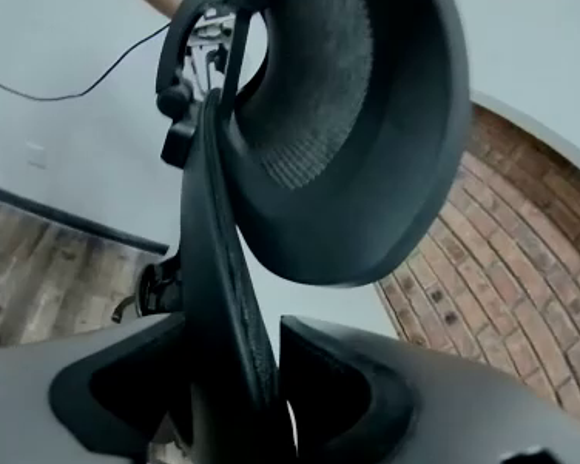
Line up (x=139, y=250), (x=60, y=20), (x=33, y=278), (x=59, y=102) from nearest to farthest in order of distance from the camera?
(x=60, y=20) < (x=59, y=102) < (x=33, y=278) < (x=139, y=250)

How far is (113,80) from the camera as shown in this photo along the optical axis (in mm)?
548

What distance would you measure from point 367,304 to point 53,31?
1.354 m

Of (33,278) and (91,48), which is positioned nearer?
(91,48)

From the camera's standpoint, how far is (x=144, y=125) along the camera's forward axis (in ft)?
2.286

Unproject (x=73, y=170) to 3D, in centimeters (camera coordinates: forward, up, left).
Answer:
(69.1, 24.4, 89.2)

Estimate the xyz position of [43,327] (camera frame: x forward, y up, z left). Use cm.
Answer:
(57.2, -41.2, 91.3)

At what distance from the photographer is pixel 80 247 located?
0.860m

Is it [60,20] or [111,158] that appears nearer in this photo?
[60,20]

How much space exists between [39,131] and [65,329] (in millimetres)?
808

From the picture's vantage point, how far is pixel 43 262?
0.687 metres

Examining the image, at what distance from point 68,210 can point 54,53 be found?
2.341ft

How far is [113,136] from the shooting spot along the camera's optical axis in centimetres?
67.6

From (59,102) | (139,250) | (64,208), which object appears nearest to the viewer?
(59,102)

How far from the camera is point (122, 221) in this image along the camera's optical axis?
94.6 centimetres

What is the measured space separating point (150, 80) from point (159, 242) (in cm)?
80.6

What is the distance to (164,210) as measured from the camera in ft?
3.227

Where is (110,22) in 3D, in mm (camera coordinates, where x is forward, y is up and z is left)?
(420, 662, 533)

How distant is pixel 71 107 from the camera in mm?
536

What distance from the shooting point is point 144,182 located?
853 mm

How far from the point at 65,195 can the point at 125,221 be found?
0.316 m

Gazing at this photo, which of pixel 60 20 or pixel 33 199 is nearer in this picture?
pixel 60 20

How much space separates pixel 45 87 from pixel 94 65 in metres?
0.220
